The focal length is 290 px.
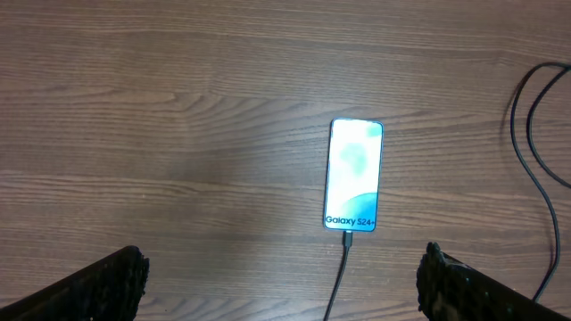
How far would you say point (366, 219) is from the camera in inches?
16.19

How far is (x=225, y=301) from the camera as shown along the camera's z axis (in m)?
0.403

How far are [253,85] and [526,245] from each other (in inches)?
18.79

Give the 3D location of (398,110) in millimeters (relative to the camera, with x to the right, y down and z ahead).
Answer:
(166, -76, 428)

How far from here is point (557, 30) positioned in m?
0.451

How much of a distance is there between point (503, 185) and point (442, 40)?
0.240 m

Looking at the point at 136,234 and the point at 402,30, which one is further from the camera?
the point at 402,30

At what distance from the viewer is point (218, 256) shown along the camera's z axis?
40.4 centimetres

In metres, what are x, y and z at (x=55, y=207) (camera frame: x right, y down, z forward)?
(-0.313, 0.063, 0.390)

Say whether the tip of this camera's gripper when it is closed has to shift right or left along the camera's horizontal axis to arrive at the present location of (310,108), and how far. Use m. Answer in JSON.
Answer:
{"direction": "right", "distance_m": 0.035}

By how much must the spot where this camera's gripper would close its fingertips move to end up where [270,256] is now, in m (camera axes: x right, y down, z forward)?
(-0.021, 0.101, 0.313)

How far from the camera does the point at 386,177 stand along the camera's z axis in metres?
0.424

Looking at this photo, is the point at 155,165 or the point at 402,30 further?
the point at 402,30

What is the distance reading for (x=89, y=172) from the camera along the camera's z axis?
394 mm

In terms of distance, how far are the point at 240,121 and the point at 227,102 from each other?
3.3 centimetres

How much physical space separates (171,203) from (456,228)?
0.416 metres

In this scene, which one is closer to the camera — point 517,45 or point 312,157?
point 312,157

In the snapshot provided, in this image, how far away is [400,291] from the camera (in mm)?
421

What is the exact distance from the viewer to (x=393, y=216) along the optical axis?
423 mm

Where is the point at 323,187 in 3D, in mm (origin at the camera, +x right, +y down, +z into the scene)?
(53, 38, 416)

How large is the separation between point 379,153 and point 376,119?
52 millimetres

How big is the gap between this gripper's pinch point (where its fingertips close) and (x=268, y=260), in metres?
0.332

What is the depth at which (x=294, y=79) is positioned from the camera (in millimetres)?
418

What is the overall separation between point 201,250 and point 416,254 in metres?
0.310

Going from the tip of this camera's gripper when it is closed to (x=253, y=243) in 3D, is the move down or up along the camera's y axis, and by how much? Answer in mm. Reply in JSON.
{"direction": "down", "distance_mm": 83}
